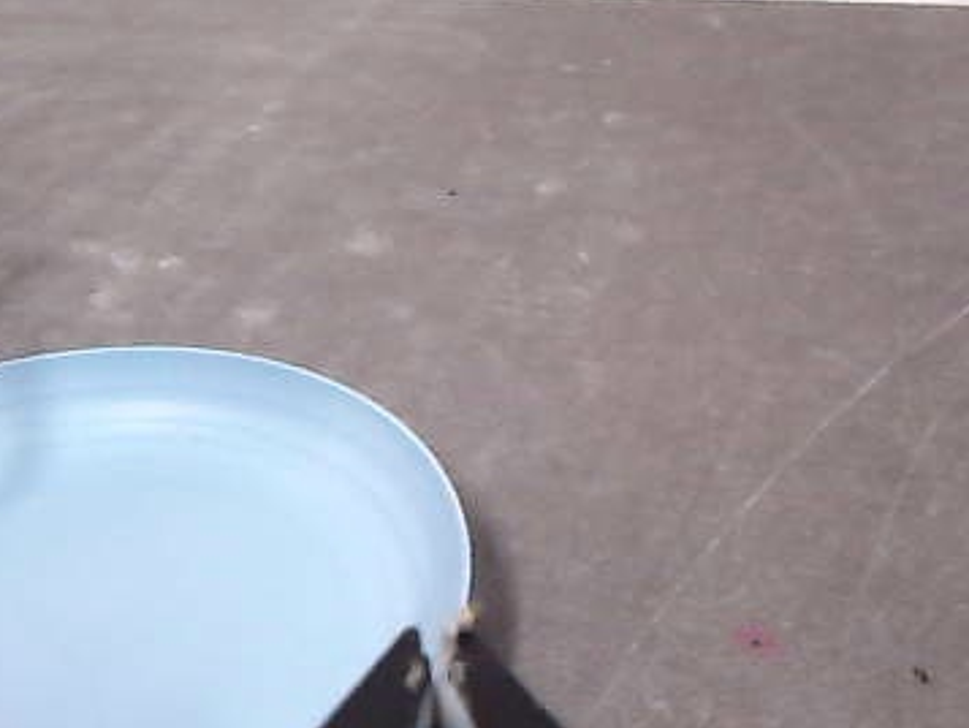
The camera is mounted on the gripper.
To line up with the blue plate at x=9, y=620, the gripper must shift left.
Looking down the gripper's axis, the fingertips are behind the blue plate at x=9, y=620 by 153 mm.
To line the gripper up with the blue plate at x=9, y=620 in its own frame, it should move 107 mm left and 85 mm down.
